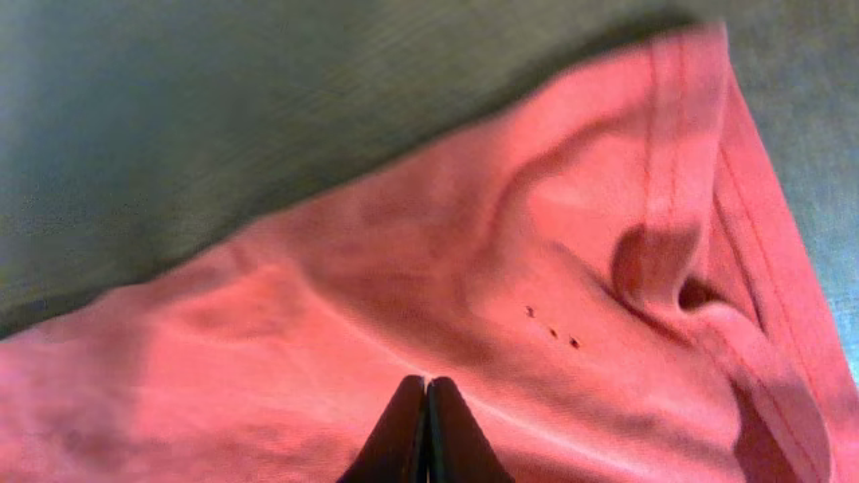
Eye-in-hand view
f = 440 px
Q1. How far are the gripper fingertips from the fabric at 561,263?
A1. Approximately 2.5 in

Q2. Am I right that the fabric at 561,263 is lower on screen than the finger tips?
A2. No

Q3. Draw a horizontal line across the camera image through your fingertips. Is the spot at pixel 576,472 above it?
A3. No

